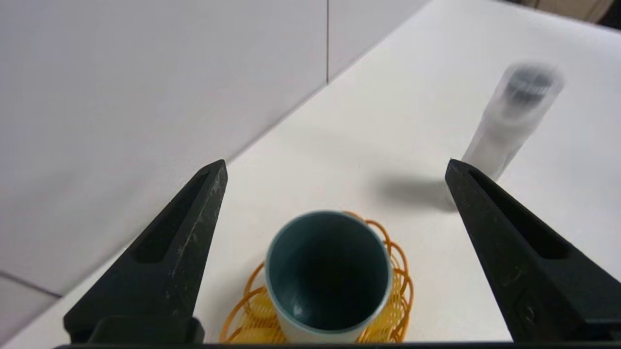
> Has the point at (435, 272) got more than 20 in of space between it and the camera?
No
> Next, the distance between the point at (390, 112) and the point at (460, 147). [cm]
Around 10.2 cm.
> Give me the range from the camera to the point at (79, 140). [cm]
Approximately 23.5 cm.
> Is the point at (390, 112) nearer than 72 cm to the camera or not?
Yes
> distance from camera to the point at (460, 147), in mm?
Maybe 384 mm.
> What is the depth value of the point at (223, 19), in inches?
The point at (223, 19) sits about 10.9 in away.
